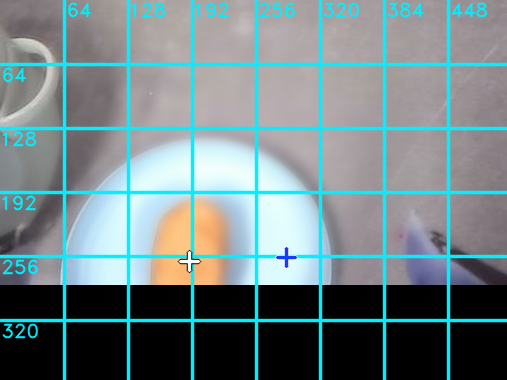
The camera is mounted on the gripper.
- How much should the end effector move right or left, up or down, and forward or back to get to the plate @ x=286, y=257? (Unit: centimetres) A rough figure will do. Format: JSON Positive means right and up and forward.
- {"right_cm": 5, "up_cm": -16, "forward_cm": 23}
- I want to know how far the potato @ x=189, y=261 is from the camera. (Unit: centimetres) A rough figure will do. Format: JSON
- {"result_cm": 36}
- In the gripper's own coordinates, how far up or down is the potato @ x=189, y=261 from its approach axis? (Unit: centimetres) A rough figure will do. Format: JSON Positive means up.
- {"up_cm": -14}
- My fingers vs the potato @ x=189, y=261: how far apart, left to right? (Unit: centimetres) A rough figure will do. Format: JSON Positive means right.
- {"right_cm": -2}
